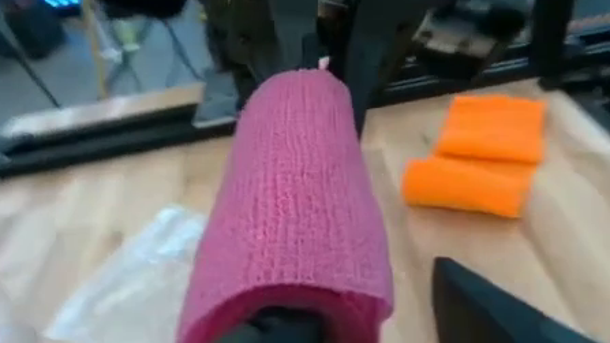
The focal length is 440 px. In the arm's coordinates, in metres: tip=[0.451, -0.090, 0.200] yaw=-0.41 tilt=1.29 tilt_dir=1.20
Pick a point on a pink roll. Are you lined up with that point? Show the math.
Pink roll: at (292, 250)
Where the gripper would land if lowered straight down: below the image
Gap right in the image ≈ -0.018 m
Gap up in the image ≈ -0.010 m (measured in the arm's xy plane; from this camera angle, the point appears above the landing spot)
Image right, in the arm's axes = (cos(yaw), sin(yaw)) = (cos(-0.41), sin(-0.41)) = (0.917, -0.399)
Image up, in the arm's axes = (-sin(yaw), cos(yaw)) = (0.399, 0.917)
Move = gap right × image right + gap up × image up = -0.018 × (0.917, -0.399) + (-0.010) × (0.399, 0.917) = (-0.020, -0.002) m
Goal = tip + move = (0.451, -0.090) + (-0.020, -0.002) = (0.431, -0.092) m
Distance to move = √((-0.020)² + (-0.002)²) = 0.02010 m
Lined up (within 0.02 m)? 0.02010 ≥ 0.02, so no
